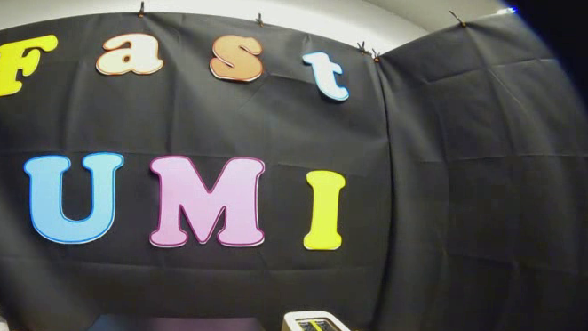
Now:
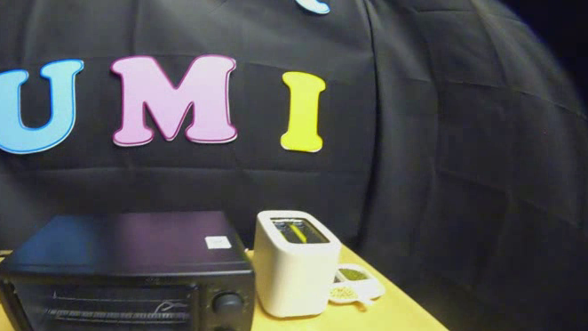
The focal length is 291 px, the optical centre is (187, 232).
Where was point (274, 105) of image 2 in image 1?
[298, 206]
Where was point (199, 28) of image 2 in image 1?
[231, 126]
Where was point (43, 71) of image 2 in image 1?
[85, 161]
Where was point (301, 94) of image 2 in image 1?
[323, 193]
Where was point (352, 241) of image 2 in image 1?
[367, 327]
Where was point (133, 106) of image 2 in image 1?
[170, 208]
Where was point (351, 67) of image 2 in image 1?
[368, 157]
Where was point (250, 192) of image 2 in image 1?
[274, 291]
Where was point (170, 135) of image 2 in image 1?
[203, 239]
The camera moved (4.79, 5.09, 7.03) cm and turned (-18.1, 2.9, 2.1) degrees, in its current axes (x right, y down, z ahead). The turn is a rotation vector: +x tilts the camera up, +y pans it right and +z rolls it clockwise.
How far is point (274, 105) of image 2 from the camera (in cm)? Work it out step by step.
Same point in image 1: (298, 206)
Lens distortion: too large to triangulate
Depth by eye ~ 78.5 cm
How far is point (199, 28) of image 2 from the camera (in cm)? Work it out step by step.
Same point in image 1: (231, 126)
Lens distortion: too large to triangulate
Depth by eye ~ 66.5 cm
